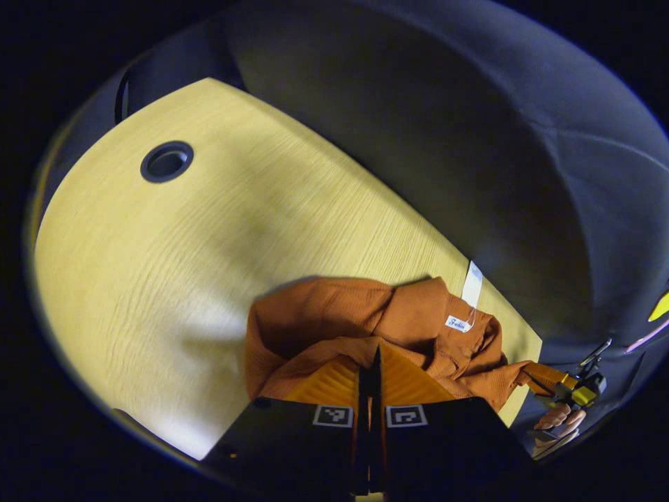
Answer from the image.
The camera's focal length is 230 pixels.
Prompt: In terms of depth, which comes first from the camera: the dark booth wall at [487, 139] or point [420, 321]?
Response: the dark booth wall at [487, 139]

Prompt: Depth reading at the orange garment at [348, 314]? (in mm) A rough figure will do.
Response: 218mm

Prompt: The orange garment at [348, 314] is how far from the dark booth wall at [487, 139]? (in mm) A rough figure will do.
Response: 224mm

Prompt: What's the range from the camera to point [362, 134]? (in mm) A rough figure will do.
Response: 209mm

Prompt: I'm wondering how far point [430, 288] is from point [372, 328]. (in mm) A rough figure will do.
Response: 91mm

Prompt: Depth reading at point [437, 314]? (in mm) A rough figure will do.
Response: 236mm

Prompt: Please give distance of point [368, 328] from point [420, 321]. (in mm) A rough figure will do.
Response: 64mm

